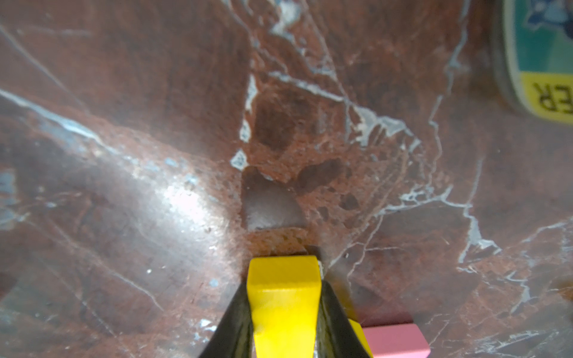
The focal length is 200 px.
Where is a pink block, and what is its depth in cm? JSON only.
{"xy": [398, 341], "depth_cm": 12.1}
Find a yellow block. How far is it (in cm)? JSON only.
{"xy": [283, 280], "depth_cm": 8.1}
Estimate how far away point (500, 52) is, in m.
0.06
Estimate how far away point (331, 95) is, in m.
0.06
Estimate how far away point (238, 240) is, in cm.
8.3
